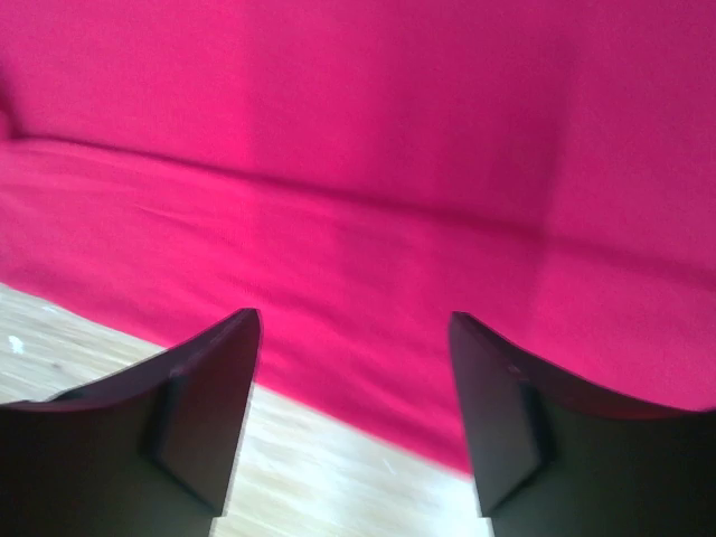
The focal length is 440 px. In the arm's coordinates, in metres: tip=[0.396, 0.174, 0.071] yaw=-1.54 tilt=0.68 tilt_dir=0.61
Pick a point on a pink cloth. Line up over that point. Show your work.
Pink cloth: pixel (498, 161)
Where the gripper would land: (401, 275)
Offset right in the picture ≈ 0.037 m
Offset up in the picture ≈ 0.051 m
Picture right, in the arm's axes = (cos(yaw), sin(yaw)) = (cos(-1.54), sin(-1.54)) = (0.031, -1.000)
Picture up, in the arm's axes = (-sin(yaw), cos(yaw)) = (1.000, 0.031)
Move = offset right · picture right + offset up · picture up = 0.037 · (0.031, -1.000) + 0.051 · (1.000, 0.031) = (0.052, -0.035) m
Target = tip + move = (0.396, 0.174) + (0.052, -0.035) = (0.448, 0.139) m
Length of the move = √(0.052² + (-0.035)²) = 0.063 m
Lined up before moving (within 0.02 m)? 0.063 ≥ 0.02, so no
